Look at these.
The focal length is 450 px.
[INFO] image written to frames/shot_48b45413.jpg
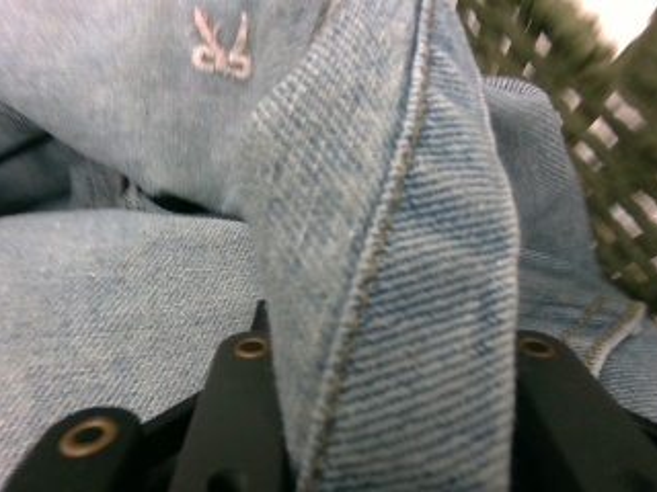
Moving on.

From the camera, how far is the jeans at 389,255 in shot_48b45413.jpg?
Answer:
~5.0 cm.
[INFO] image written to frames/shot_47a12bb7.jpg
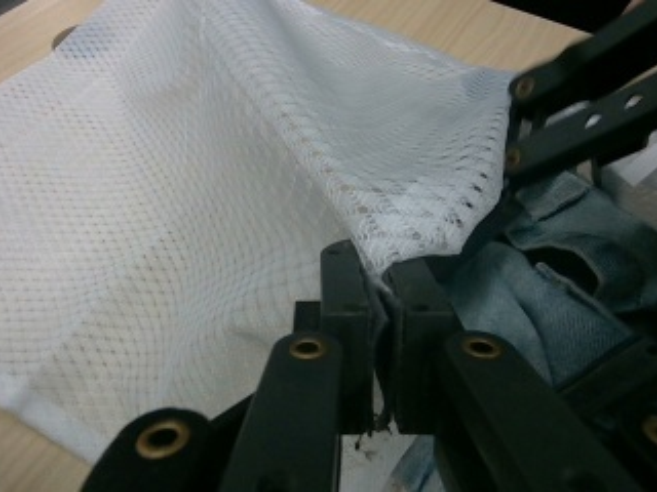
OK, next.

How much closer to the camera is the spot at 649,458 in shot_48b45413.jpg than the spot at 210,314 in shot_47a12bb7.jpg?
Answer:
17.9 cm.
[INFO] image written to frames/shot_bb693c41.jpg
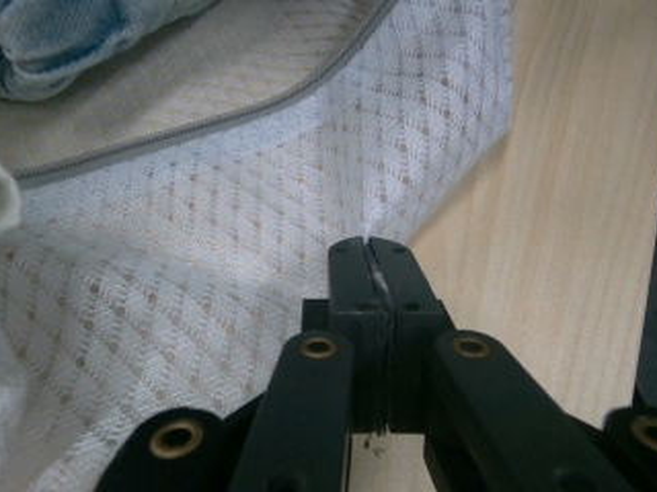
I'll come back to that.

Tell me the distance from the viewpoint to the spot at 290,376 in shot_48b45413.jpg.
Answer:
~5.5 cm.
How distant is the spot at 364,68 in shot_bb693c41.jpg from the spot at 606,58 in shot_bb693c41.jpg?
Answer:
~10.6 cm.
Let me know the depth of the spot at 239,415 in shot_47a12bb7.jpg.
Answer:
~6.7 cm.
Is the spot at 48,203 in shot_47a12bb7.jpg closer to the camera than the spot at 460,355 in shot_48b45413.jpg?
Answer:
No.
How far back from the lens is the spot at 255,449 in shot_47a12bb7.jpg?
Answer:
~5.2 cm.
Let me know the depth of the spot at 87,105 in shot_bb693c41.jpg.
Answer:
~13.5 cm.
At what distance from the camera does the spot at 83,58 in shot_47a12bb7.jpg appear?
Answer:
~34.4 cm.
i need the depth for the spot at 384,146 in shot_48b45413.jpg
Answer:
~5.2 cm.
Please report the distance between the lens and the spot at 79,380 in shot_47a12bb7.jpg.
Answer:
~21.4 cm.
